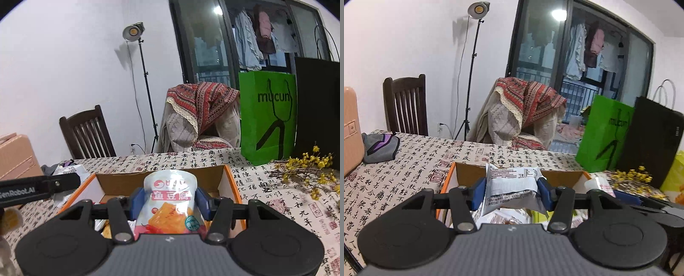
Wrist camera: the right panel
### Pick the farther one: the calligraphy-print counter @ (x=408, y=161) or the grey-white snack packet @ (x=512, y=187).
The calligraphy-print counter

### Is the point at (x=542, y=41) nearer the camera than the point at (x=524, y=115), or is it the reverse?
The point at (x=524, y=115)

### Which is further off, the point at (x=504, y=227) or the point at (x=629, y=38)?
The point at (x=629, y=38)

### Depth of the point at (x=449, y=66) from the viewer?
Roughly 139.9 cm

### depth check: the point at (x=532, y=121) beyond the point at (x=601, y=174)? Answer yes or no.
Yes

